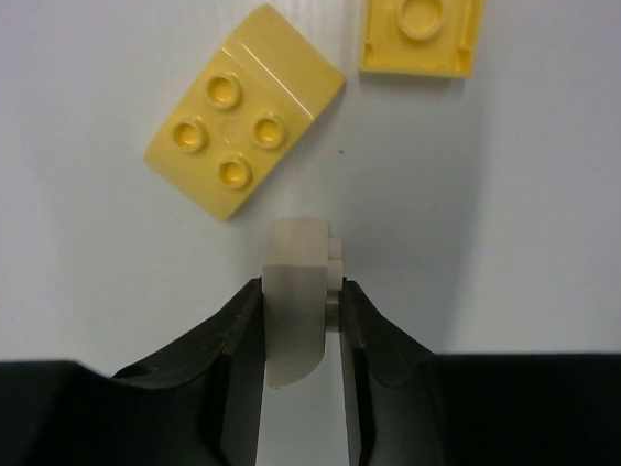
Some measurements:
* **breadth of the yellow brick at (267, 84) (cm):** 3.1
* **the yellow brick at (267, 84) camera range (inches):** 4.5
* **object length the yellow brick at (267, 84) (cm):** 5.8
